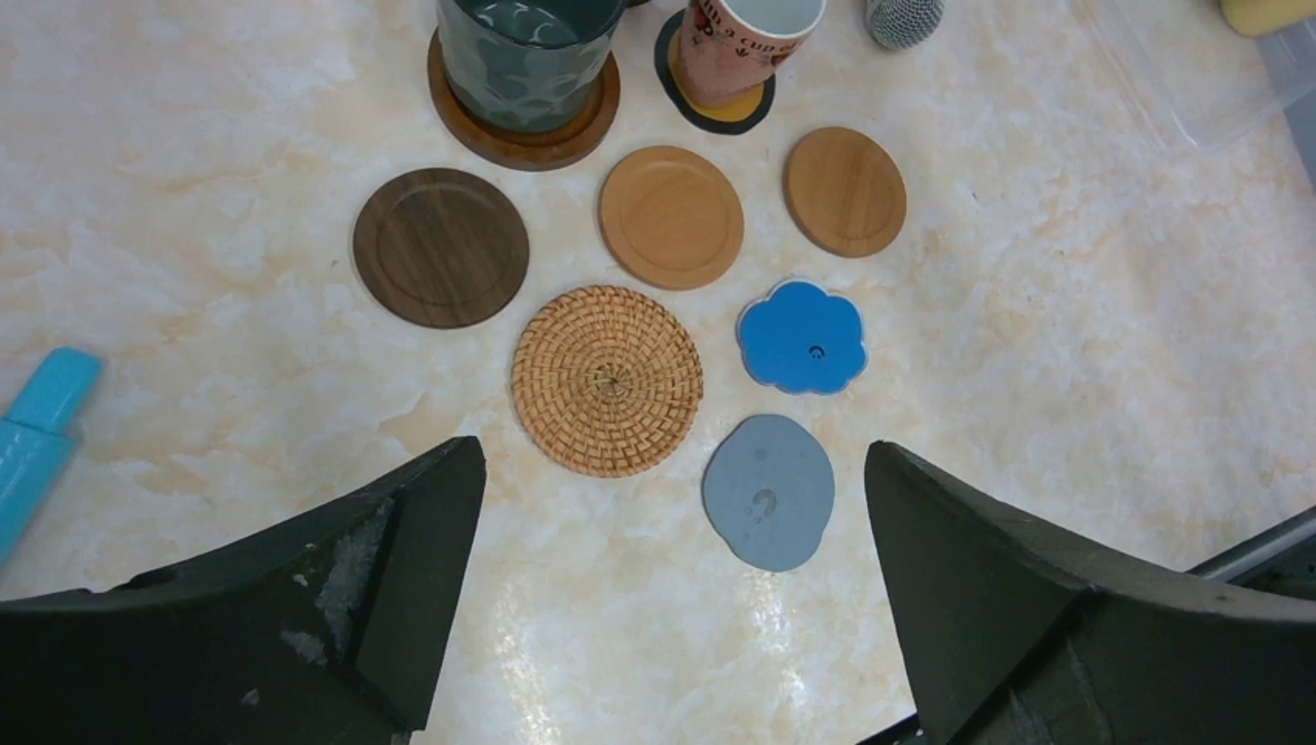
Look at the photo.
The brown coaster at (x=606, y=368) has a width of 11 cm.
From the look of it, the brown coaster at (x=606, y=368) is 37 cm from the camera.
The distance of the brown coaster at (x=606, y=368) from the black-and-orange coaster at (x=728, y=120) is about 18 cm.
